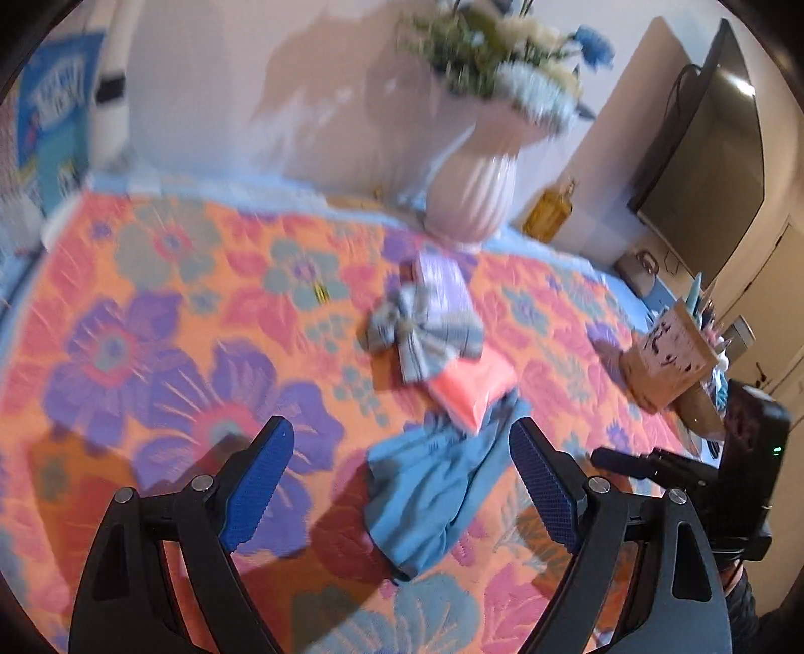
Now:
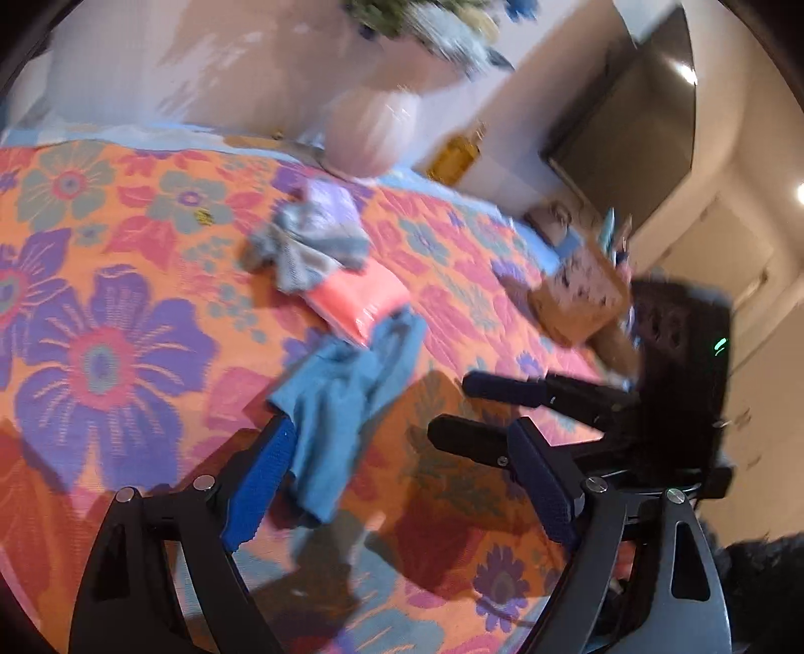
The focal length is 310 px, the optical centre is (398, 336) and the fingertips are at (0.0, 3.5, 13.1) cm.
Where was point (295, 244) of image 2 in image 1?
[416, 332]
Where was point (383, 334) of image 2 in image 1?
[491, 418]
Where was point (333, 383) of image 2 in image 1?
[442, 464]
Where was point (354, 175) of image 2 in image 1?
[458, 240]
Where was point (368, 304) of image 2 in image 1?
[483, 393]
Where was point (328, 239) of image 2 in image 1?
[447, 328]
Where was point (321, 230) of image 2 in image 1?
[440, 317]
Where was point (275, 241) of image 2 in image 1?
[396, 327]
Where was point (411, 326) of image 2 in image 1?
[515, 407]
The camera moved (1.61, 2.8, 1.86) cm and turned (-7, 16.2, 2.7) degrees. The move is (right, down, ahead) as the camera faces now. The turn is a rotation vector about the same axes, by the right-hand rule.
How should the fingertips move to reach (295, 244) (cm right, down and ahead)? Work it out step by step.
Same point in image 1: (416, 332)
Lens distortion: too large to triangulate
Depth ~ 16.2 cm
Right of the camera ~ -5.8 cm
Down from the camera ~ -5.1 cm
From the fingertips = (right, down, depth) - fingertips = (-5.8, -5.1, 16.2) - (0.0, 3.5, 13.1) = (-5.8, -8.6, 3.1) cm
If I closed now, would that point be between the fingertips? no
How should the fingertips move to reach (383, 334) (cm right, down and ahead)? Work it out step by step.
Same point in image 1: (491, 418)
Lens distortion: too large to triangulate
Depth ~ 17.6 cm
Right of the camera = (x - centre x) * depth / focal length = (383 - 398) * 17.6 / 310 = -0.9 cm
Down from the camera = (y - centre y) * depth / focal length = (334 - 336) * 17.6 / 310 = -0.1 cm
From the fingertips = (right, down, depth) - fingertips = (-0.9, -0.1, 17.6) - (0.0, 3.5, 13.1) = (-0.9, -3.6, 4.5) cm
If I closed now, would that point be between the fingertips? no
